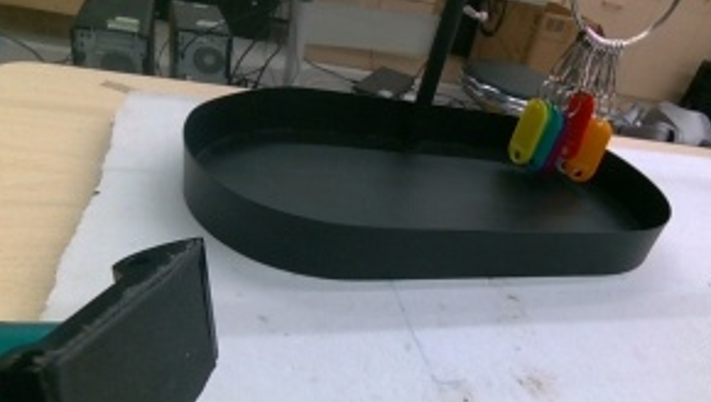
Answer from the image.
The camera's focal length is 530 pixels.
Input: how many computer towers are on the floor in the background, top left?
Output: There are two computer towers at the top left.
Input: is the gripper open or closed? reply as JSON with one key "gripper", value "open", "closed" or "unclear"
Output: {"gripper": "unclear"}
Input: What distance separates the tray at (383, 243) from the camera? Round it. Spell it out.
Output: twenty-four centimetres
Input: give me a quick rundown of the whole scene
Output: A black oval tray with a low rim and an upright post sits on a white sheet over a light wood table. A bunch of colorful key tags hangs from a metal ring at the upper right, and a black gripper part pokes in at the lower left. Behind the table there are computer towers, cables and a cardboard box.
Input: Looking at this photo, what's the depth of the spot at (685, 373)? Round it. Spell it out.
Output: twenty-four centimetres
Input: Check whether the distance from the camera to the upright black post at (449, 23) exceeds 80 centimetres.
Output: nope
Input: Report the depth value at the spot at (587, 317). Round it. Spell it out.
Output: twenty-six centimetres
